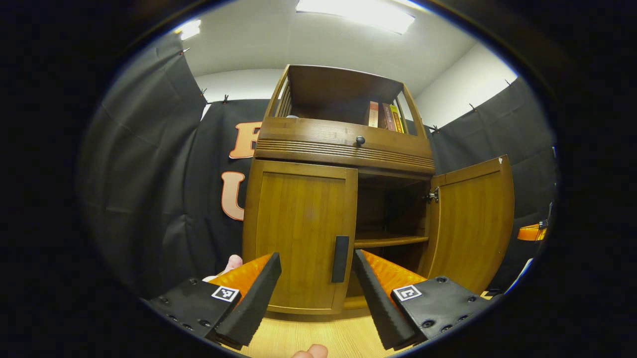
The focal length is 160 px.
please estimate depth for the shelf at [391, 240]
[centimeters] Roughly is fine. Digits only.
41
What's the distance to the dark vertical handle at [341, 258] from the camera position? [centimeters] Roughly is fine. Digits only.
33
I'd like to know the distance between the shelf at [391, 240] and the dark vertical handle at [341, 258]. [centimeters] Roughly is fine. Digits only.
18
What's the range from the camera to the wooden shoe cabinet at [344, 143]? [centimeters] Roughly is fine. Digits only.
43
Which one is closer to the lens, pixel [408, 191] or pixel [300, 78], in this image?
pixel [408, 191]
what depth is pixel [353, 190] at
[centimeters] Roughly is fine. Digits only.
40
Tell me the distance between the wooden shoe cabinet at [344, 143] and pixel [334, 160]. [centimeters] Roughly is fine. Digits only.
7
